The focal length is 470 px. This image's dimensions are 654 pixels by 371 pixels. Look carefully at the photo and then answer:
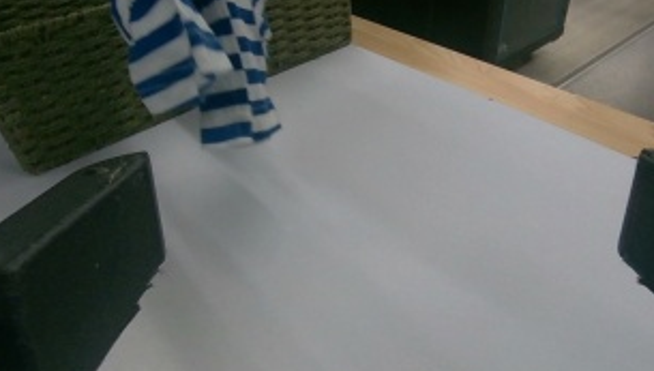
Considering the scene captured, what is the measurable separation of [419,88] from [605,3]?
8.706 ft

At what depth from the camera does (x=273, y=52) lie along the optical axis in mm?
515

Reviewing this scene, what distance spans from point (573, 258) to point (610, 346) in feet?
0.210

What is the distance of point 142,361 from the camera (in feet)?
0.901

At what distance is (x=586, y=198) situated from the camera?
1.117ft

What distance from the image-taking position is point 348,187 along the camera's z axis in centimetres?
37.6

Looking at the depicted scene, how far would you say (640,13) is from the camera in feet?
7.657

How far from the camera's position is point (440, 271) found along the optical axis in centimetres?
30.3

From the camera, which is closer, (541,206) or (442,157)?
(541,206)

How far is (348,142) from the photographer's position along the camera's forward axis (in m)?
0.426

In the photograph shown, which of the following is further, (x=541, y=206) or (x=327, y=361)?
(x=541, y=206)

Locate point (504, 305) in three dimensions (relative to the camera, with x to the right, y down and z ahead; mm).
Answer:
(108, 73, 277)

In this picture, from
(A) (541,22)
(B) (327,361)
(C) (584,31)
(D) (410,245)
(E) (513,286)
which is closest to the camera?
(B) (327,361)

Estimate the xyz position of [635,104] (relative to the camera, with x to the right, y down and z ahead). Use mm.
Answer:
(1185, -313, 1698)

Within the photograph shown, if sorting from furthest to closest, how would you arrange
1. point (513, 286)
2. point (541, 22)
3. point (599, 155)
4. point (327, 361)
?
point (541, 22)
point (599, 155)
point (513, 286)
point (327, 361)

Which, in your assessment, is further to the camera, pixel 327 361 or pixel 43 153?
pixel 43 153

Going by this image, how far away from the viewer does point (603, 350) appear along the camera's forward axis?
0.248m

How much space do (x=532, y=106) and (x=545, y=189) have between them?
165 millimetres

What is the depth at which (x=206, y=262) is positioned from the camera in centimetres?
32.8

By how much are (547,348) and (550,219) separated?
0.106 meters

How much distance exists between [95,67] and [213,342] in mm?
264

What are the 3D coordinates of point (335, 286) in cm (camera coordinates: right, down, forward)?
(0.6, 6.5, 30.3)

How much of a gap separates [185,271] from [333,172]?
5.53 inches
